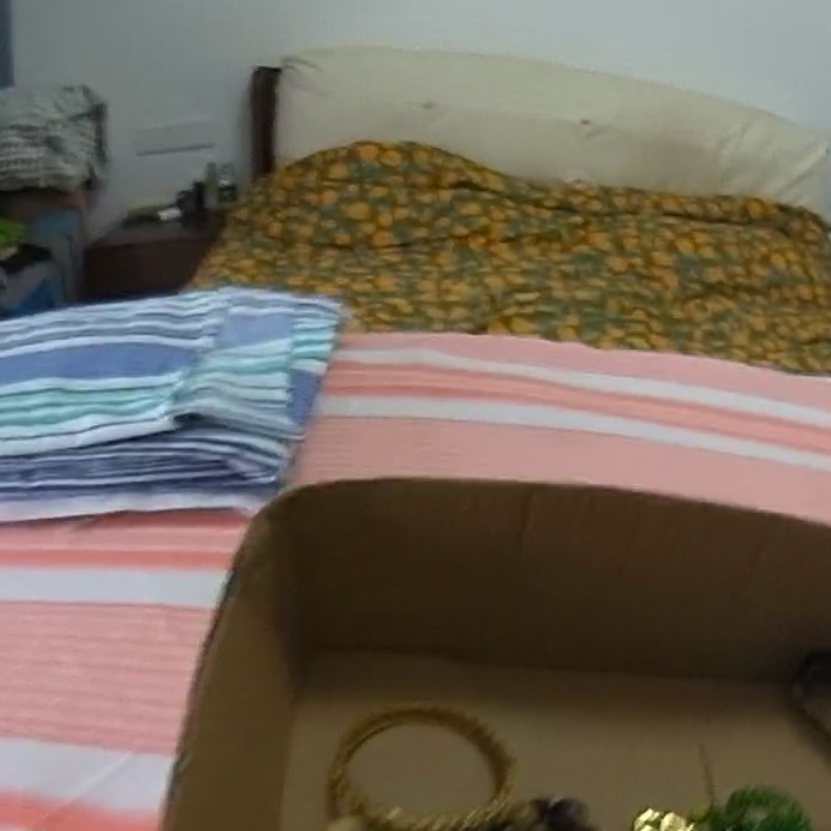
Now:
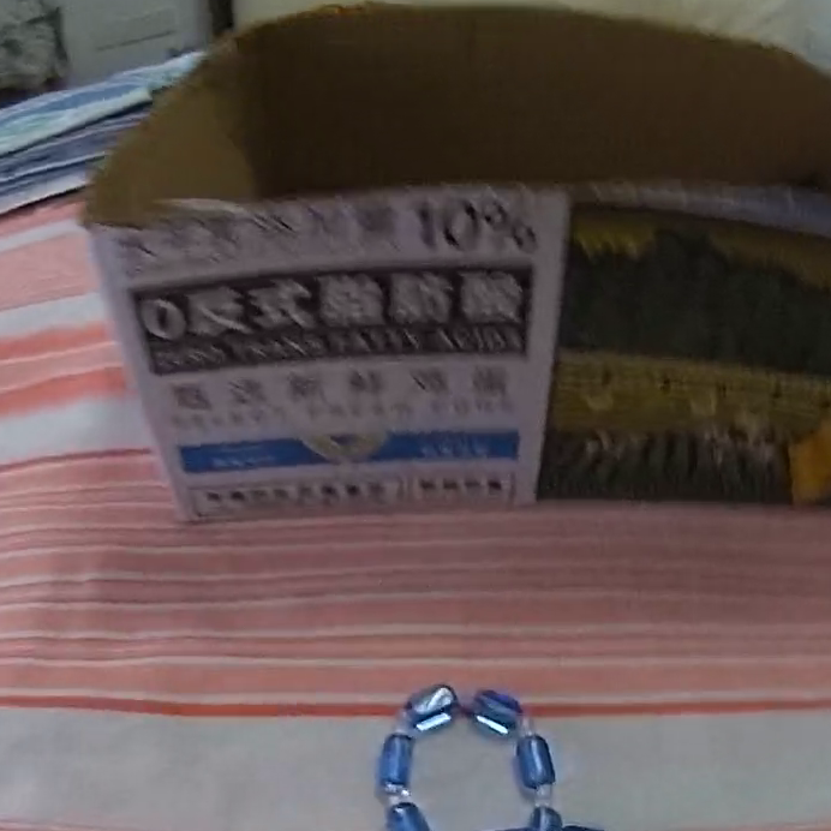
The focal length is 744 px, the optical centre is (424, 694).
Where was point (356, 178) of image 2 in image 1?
[384, 640]
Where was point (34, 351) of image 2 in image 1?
out of view
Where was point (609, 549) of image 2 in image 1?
out of view
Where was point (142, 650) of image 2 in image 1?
out of view
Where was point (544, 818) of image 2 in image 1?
out of view
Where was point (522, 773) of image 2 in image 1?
out of view
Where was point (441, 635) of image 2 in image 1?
out of view
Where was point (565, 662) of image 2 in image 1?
out of view
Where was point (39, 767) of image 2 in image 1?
out of view
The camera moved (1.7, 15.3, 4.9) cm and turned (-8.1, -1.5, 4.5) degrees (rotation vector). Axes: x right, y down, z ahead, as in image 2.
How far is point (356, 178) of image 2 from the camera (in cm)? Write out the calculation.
Match in image 1: (384, 640)
Lens distortion: too large to triangulate
Depth by eye ≈ 25.9 cm
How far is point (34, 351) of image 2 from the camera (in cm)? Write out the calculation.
Match in image 1: out of view, so can't triangulate
Depth by eye ≈ 22.5 cm
